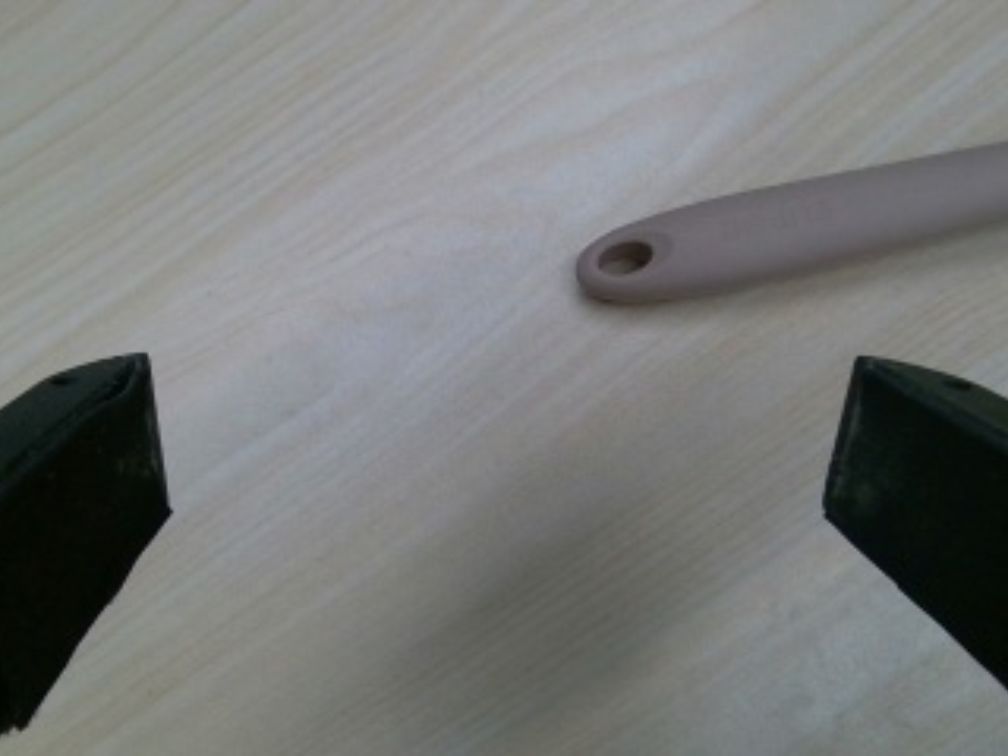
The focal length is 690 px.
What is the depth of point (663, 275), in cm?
16.2
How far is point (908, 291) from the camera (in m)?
0.159
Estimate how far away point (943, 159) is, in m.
0.157
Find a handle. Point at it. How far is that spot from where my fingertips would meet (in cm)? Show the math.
Where the fingertips would meet: pixel (505, 423), depth ≈ 11.4 cm
Handle: pixel (738, 240), depth ≈ 16.0 cm
Ahead = object depth − fingertip depth = 16.0 − 11.4 = 4.6 cm
Right of the fingertips ≈ 5.9 cm
Down from the fingertips ≈ -4.0 cm
Total distance = √(ahead² + right² + down²) = √(4.6² + 5.9² + (-4.0)²) = 8.5 cm
